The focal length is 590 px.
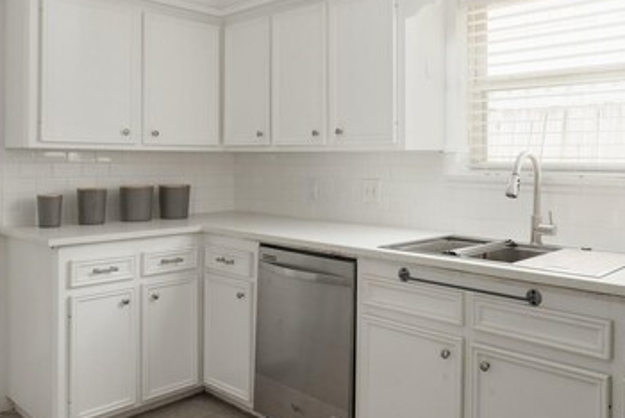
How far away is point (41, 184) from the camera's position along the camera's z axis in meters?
3.49

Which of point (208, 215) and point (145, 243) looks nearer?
point (145, 243)

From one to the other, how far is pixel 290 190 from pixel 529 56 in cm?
178

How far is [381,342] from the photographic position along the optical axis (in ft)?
8.21

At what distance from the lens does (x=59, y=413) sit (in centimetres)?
296

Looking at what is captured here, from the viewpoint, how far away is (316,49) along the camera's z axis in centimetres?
324

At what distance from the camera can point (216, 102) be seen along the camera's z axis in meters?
3.91

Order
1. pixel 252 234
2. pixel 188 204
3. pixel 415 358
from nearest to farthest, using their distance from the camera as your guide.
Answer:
pixel 415 358 < pixel 252 234 < pixel 188 204

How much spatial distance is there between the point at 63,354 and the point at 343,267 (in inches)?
56.0

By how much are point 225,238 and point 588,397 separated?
1978 millimetres

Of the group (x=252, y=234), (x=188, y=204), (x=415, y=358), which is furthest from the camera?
(x=188, y=204)

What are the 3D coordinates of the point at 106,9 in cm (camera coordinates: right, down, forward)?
(-116, -113, 333)

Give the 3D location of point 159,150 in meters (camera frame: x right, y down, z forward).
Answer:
(-0.94, -0.37, 3.72)

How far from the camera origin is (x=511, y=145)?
287 cm

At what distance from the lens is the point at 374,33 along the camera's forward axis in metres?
2.95

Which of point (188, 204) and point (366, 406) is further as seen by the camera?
point (188, 204)

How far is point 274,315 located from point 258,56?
160 cm

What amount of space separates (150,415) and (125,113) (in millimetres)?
1657

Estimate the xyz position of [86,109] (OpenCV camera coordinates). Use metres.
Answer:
(-1.23, -0.55, 3.29)

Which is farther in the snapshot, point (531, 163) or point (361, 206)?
point (361, 206)

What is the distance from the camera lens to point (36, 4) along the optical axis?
308 cm

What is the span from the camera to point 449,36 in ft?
9.93

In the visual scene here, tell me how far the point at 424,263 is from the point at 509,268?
0.36m
